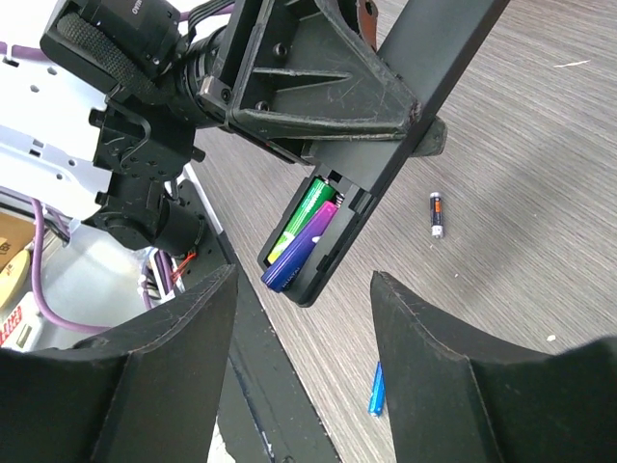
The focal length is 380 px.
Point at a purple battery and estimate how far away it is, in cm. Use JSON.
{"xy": [285, 267], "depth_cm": 15.6}
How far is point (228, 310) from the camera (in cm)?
13.3
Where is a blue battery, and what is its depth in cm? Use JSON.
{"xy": [376, 405], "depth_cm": 30.2}
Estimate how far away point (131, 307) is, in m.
0.527
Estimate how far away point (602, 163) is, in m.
0.289
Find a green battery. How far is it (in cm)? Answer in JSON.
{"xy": [320, 192], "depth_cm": 15.8}
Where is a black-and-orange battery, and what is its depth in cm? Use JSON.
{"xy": [436, 197], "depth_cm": 34.0}
